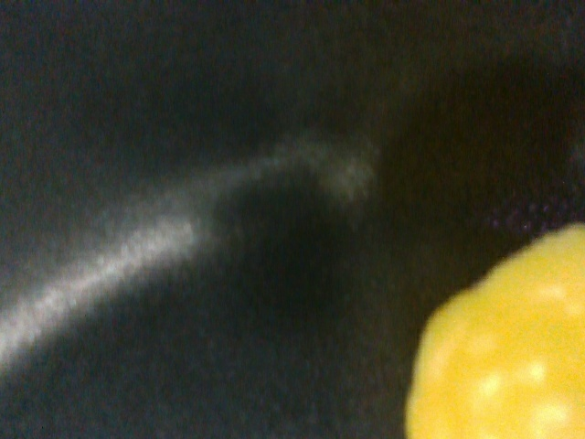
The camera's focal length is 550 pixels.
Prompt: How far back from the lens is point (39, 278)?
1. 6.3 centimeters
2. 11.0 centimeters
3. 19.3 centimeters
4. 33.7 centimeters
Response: 1

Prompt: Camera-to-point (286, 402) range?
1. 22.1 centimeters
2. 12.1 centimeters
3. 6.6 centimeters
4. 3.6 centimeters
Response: 3

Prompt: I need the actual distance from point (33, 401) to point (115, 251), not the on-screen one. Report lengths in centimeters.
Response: 2.1 centimeters.

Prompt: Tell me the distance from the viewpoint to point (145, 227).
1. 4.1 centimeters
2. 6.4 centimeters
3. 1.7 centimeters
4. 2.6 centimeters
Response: 2

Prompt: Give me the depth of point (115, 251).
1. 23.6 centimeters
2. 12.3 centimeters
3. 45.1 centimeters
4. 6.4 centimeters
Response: 4

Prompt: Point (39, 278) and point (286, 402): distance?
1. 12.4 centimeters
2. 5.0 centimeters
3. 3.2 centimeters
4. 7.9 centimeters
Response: 3

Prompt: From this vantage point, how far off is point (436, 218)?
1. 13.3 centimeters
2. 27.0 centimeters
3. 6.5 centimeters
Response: 3

